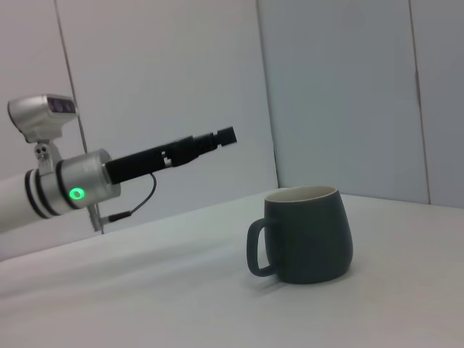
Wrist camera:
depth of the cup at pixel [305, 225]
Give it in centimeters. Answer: 45.4 centimeters from the camera.
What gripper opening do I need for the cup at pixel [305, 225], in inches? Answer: I'd say 4.4 inches.
